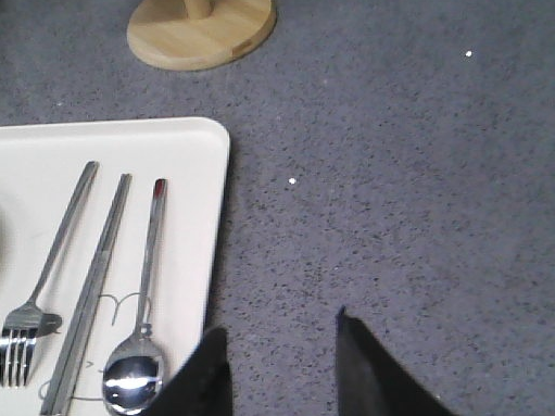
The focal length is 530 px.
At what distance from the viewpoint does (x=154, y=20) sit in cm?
54.3

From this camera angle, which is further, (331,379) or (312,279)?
(312,279)

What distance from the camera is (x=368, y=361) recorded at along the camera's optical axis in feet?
0.304

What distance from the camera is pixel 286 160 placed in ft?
1.377

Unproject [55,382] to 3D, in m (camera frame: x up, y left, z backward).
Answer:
(-0.103, 0.131, -0.316)

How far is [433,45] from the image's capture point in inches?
19.33

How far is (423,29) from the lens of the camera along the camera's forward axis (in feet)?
1.662

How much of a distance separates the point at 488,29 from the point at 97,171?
36.8cm

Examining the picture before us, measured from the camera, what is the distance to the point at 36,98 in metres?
0.500

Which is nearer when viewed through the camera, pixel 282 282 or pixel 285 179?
pixel 282 282

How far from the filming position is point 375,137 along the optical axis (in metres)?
0.426

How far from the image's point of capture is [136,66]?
517mm

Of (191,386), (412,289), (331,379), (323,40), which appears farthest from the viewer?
(323,40)

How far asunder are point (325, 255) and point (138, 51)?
293mm

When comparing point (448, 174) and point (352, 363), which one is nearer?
point (352, 363)

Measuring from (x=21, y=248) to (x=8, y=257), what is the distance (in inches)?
0.42

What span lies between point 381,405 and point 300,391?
0.778 feet

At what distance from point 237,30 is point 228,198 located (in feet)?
0.654

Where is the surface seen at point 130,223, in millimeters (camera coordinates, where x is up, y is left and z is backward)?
(-11, 108, -393)

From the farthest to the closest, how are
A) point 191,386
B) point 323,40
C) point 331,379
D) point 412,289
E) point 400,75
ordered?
1. point 323,40
2. point 400,75
3. point 412,289
4. point 331,379
5. point 191,386

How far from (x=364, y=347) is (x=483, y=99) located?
0.392 metres

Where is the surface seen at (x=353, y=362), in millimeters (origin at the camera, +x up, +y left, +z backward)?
(-27, -13, -94)

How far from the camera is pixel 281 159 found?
16.58 inches
